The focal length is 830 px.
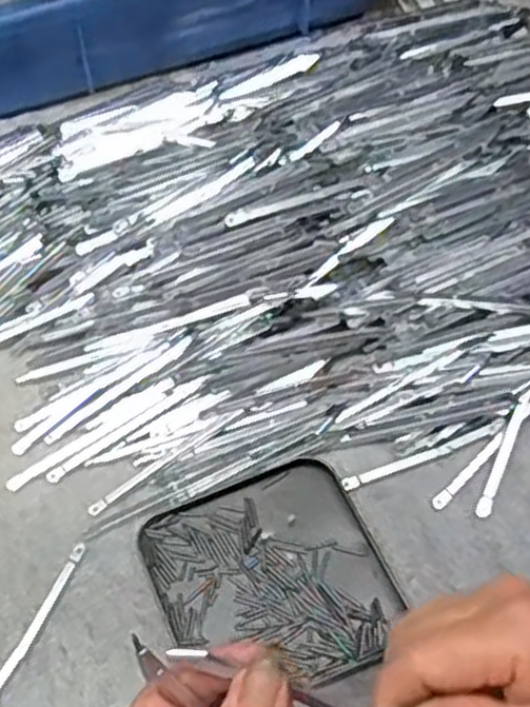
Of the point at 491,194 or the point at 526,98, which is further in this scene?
the point at 526,98

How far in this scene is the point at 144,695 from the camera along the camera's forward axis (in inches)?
10.20

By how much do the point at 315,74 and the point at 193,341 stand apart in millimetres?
211

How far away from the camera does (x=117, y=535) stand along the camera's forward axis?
385 millimetres

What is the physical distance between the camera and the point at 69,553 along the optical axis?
38.1cm

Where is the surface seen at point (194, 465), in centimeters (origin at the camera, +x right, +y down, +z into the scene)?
(-3.5, 5.5, 40.2)

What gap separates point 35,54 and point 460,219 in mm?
272

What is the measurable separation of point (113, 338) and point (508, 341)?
0.657ft

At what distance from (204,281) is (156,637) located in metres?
0.18

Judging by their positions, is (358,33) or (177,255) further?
(358,33)

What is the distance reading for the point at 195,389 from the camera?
16.28 inches

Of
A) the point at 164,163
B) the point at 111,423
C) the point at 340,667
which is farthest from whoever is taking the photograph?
the point at 164,163

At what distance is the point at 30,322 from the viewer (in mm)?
447

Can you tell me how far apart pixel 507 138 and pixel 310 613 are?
0.27 meters

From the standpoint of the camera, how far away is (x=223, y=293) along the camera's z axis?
0.43 meters

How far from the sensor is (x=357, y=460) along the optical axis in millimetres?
409

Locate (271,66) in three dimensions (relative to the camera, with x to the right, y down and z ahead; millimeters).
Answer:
(2, -179, 553)

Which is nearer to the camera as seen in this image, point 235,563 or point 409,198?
point 235,563

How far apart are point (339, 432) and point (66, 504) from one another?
5.49 inches

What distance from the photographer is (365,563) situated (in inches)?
14.85

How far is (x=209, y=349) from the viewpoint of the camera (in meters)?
0.42

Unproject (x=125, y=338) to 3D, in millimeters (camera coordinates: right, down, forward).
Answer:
(-73, -7, 431)

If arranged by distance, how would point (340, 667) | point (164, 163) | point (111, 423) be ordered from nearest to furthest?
1. point (340, 667)
2. point (111, 423)
3. point (164, 163)
